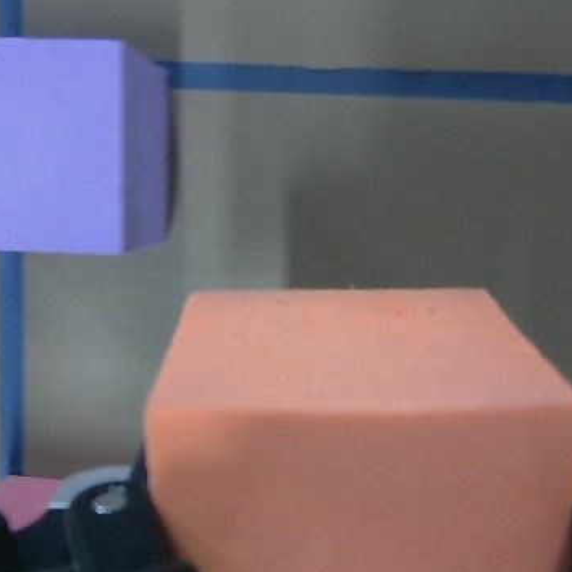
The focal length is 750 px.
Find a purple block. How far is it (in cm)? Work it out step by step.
Pixel: (44, 133)
Edge pixels: (42, 39), (42, 251)
Size in the image = 251 - 39 = 212 px
Actual size ≈ 6.0 cm
Distance from the camera = focal length · actual size / size in the image = 750 · 6.0 / 212 = 21.2 cm
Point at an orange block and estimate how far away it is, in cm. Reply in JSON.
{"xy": [367, 453], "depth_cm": 10.6}
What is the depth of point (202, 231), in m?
0.26
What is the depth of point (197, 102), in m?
0.26
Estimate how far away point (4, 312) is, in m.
0.27
